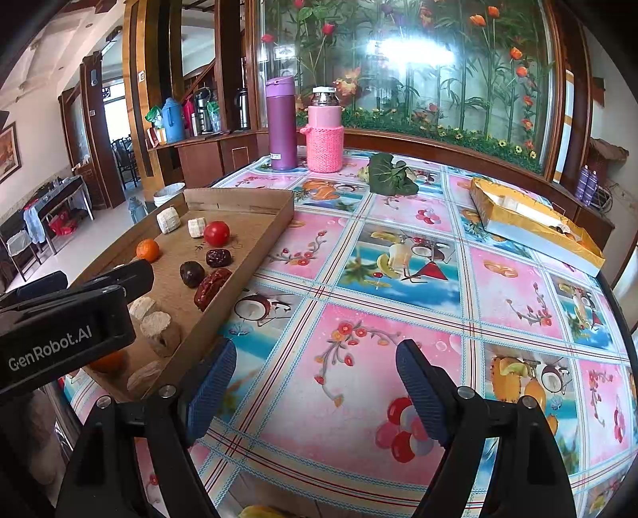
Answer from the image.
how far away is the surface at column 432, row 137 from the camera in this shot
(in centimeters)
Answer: It's 106.1cm away.
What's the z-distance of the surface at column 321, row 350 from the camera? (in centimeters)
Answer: I'd estimate 17.8cm.
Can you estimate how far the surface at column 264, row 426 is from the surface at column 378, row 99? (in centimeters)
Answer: The distance is about 147.7cm.
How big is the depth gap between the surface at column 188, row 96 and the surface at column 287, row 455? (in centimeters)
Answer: Something like 131.0cm.
